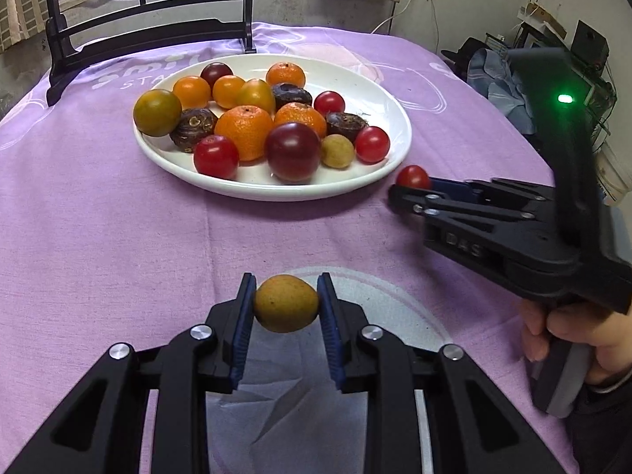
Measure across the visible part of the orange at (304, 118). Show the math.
Real size ≈ 4.2 cm
Opposite edges: (277, 111), (327, 124)
Apparent size = √((327 − 277)² + (124 − 111)²) = 52 px
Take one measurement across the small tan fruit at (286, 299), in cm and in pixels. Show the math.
Real size ≈ 2.4 cm
Opposite edges: (286, 274), (286, 332)
Apparent size = 332 − 274 = 58 px
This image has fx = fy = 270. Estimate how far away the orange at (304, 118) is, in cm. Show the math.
Distance from the camera = focal length × real size ÷ apparent size = 270 × 4.2 ÷ 52 = 21.8 cm
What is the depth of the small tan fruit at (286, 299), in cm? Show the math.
Distance from the camera = focal length × real size ÷ apparent size = 270 × 2.4 ÷ 58 = 11.2 cm
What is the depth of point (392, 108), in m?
0.251
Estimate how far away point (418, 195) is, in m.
0.167
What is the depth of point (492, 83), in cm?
74.0
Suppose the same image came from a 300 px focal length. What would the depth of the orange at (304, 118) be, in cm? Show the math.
Distance from the camera = focal length × real size ÷ apparent size = 300 × 4.2 ÷ 52 = 24.2 cm
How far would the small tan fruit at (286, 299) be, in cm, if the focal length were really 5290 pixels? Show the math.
Distance from the camera = focal length × real size ÷ apparent size = 5290 × 2.4 ÷ 58 = 218.9 cm
